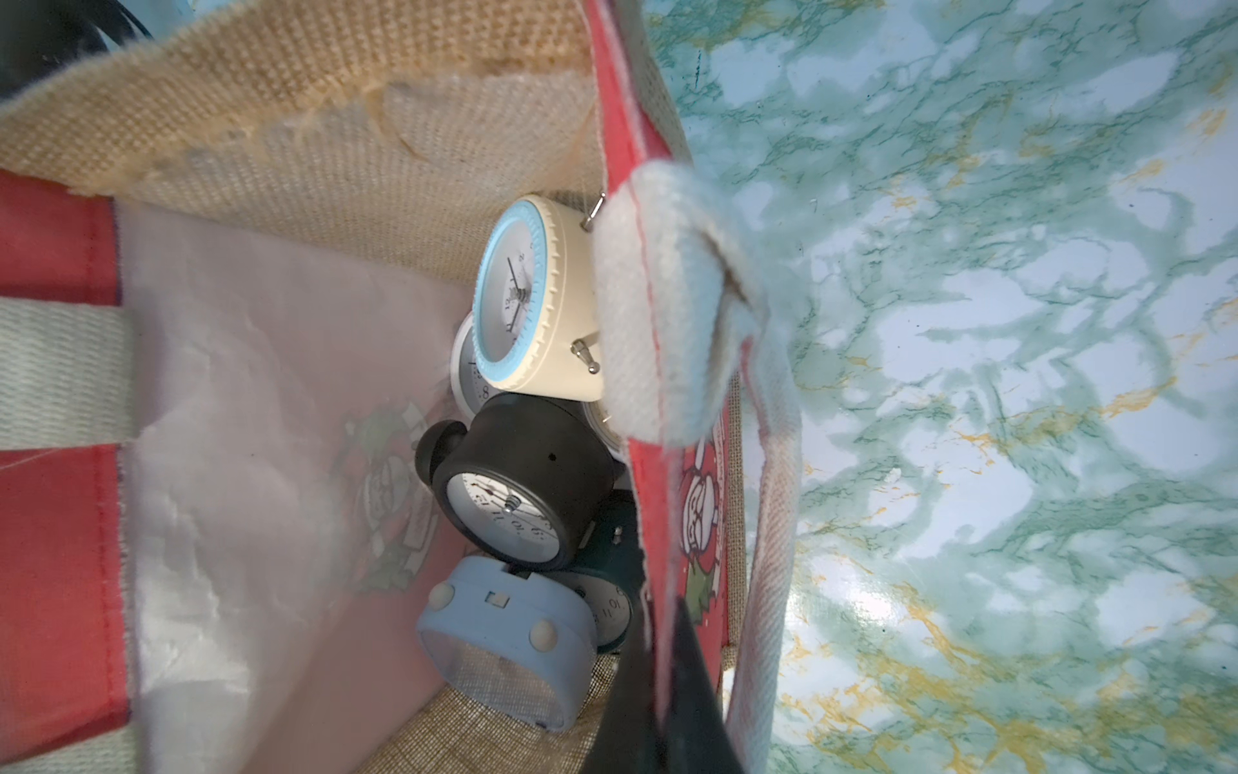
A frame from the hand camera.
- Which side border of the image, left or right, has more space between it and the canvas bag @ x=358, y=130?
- right
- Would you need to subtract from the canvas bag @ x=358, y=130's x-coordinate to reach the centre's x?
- no
